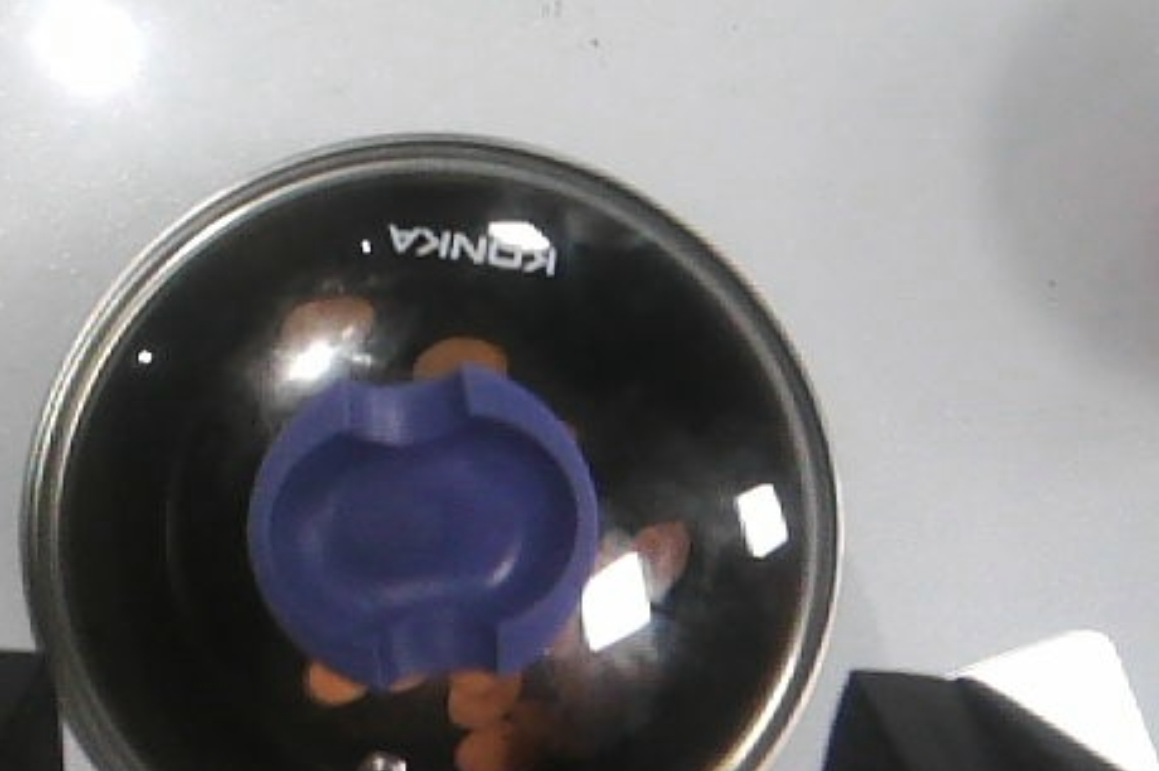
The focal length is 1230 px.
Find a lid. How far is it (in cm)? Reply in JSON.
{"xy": [429, 497], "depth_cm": 22.0}
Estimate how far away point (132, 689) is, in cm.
26.5
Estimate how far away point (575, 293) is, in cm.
26.4
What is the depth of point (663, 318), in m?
0.26
